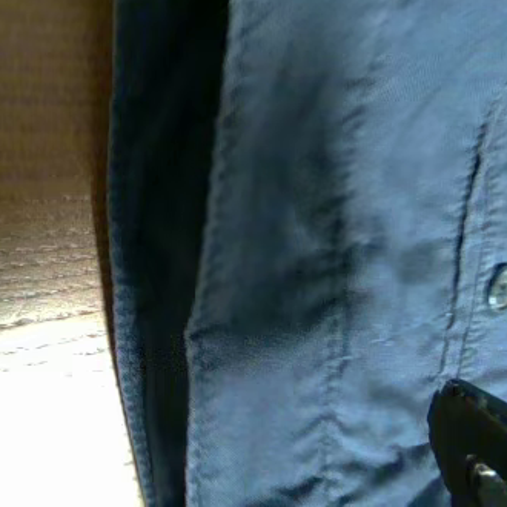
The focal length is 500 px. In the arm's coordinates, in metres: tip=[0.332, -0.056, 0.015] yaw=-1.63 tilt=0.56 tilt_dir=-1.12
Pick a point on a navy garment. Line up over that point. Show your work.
Navy garment: pixel (312, 278)
Going straight down, the gripper lands at: (188, 402)
Gap right in the image ~ 0.032 m
Gap up in the image ~ 0.020 m
Image right, in the arm's axes = (cos(yaw), sin(yaw)) = (cos(-1.63), sin(-1.63)) = (-0.059, -0.998)
Image up, in the arm's axes = (-sin(yaw), cos(yaw)) = (0.998, -0.059)
Move = gap right * image right + gap up * image up = 0.032 * (-0.059, -0.998) + 0.020 * (0.998, -0.059) = (0.018, -0.033) m
Goal = tip + move = (0.332, -0.056) + (0.018, -0.033) = (0.350, -0.089) m
Distance to move = sqrt(0.018**2 + (-0.033)**2) = 0.038 m
Lined up already (within 0.02 m)? 0.038 >= 0.02, so no
